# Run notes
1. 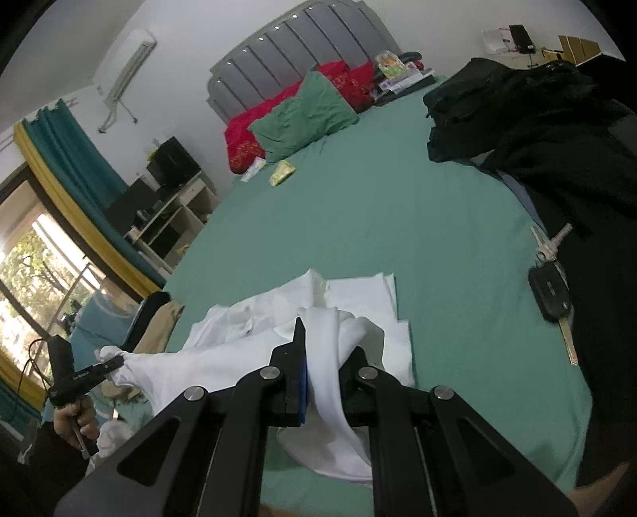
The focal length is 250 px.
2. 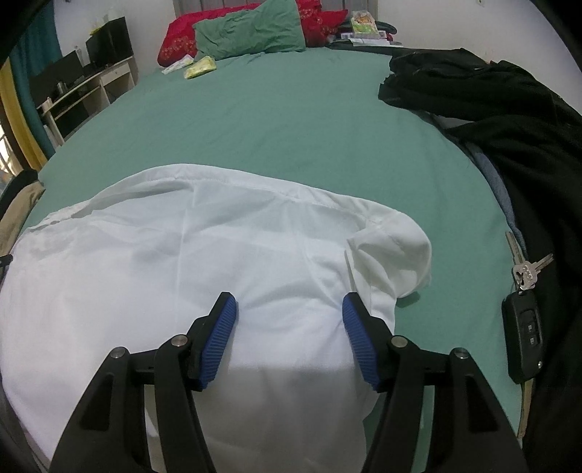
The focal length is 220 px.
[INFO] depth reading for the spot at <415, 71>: 25.2 cm
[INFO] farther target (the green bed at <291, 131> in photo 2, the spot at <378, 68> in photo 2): The spot at <378, 68> in photo 2
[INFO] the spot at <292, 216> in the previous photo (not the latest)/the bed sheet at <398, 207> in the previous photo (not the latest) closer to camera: The bed sheet at <398, 207> in the previous photo (not the latest)
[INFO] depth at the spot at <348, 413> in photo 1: 6.6 cm
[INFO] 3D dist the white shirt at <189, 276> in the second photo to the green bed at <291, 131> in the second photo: 17.7 cm
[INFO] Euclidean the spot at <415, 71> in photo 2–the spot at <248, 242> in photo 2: 38.8 cm
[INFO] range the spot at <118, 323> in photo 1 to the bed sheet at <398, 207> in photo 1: 137.6 cm
